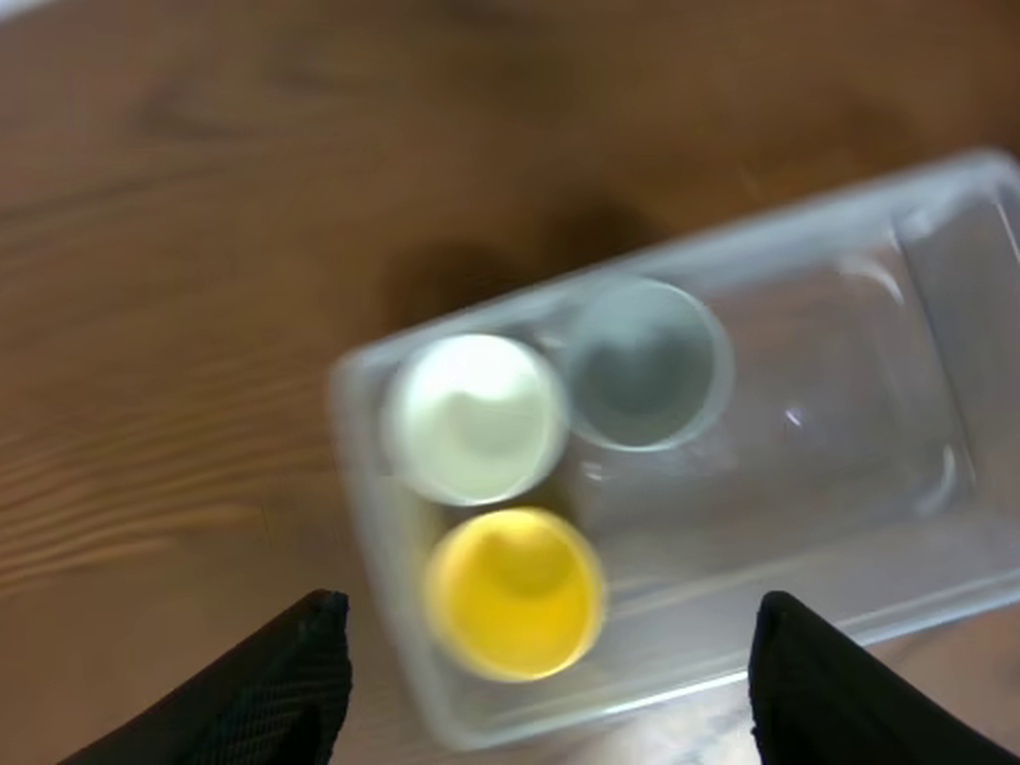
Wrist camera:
In the picture, would the container at (899, 485) be moved right or left to get to the yellow cup?

Left.

Is the yellow cup too wide to fit between the fingers when they open to 5in? True or false?

False.

